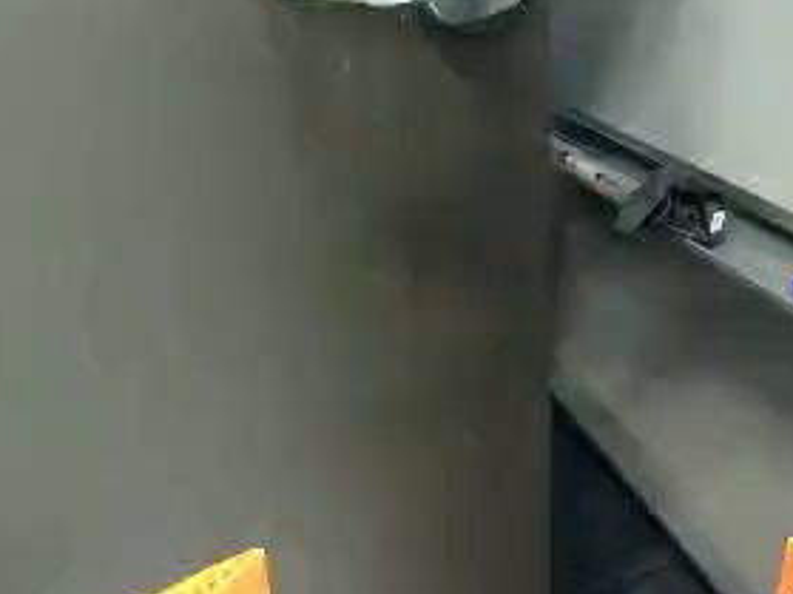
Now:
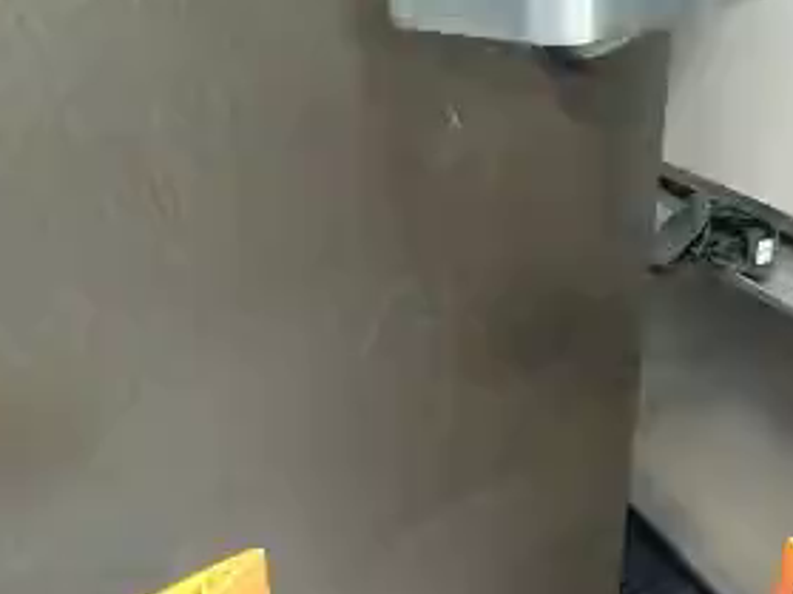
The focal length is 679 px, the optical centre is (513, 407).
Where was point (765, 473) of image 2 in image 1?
[731, 436]
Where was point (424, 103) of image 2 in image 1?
[320, 51]
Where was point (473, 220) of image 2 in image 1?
[368, 143]
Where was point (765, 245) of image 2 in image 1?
[719, 216]
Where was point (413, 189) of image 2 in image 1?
[314, 113]
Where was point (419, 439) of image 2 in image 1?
[331, 312]
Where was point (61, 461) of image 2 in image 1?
[54, 269]
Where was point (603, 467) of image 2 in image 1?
[520, 379]
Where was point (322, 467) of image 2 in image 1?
[248, 317]
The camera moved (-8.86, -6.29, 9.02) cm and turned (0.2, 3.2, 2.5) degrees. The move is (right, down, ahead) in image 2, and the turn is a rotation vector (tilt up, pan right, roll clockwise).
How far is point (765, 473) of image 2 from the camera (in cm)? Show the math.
In image 1: (731, 436)
Lens distortion: small
With the camera's turn undone = (731, 436) rotated by (-0.2, -3.2, -2.5) degrees = (691, 429)
Shift in x = 691 − 765 = -74 px
Pixels from centre = 691 − 513 = 178 px
Depth = (focal length × move right − pixels from centre × move ahead) / shift = (679 × (-8.86) − 178 × 9.02) / (-74) = (-6015.94 − 1605.56) / (-74) = -7621.5 / (-74) = 103.0 cm
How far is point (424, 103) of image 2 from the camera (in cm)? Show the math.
In image 1: (320, 51)
Lens distortion: small
With the camera's turn undone = (320, 51) rotated by (-0.2, -3.2, -2.5) degrees = (263, 57)
Shift in x = 263 − 424 = -161 px
Pixels from centre = 263 − 513 = -250 px
Depth = (focal length × move right − pixels from centre × move ahead) / shift = (679 × (-8.86) − (-250) × 9.02) / (-161) = (-6015.94 − (-2255)) / (-161) = -3760.94 / (-161) = 23.4 cm
